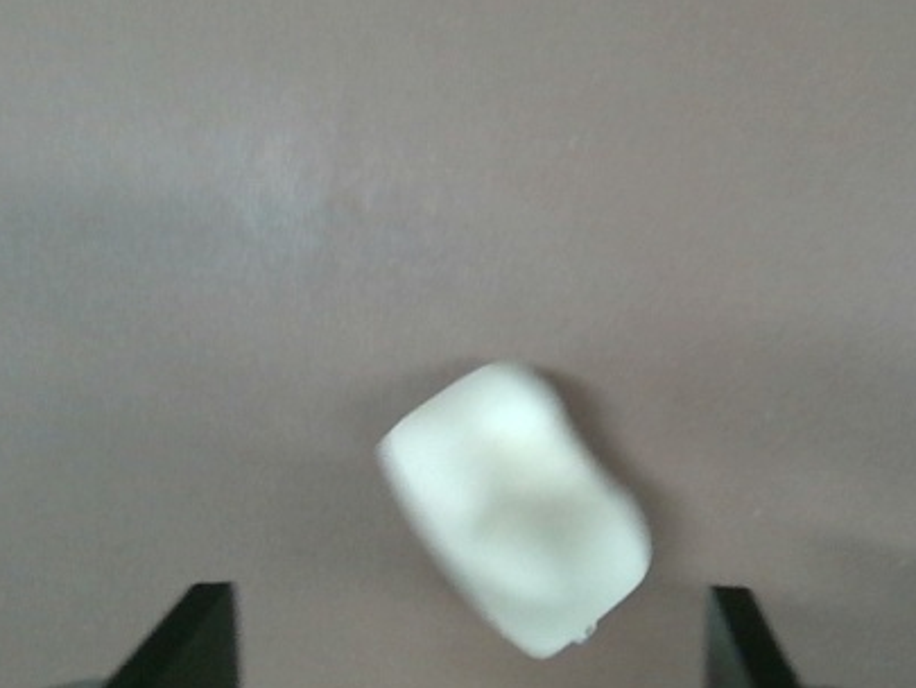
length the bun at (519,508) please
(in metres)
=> I'd say 0.069 metres.
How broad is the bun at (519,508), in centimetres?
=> Something like 4.9 centimetres.
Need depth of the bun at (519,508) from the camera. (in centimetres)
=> About 21.9 centimetres from the camera.
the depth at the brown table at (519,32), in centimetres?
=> I'd say 22.2 centimetres.
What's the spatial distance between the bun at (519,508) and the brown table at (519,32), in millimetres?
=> Straight line: 120 millimetres.
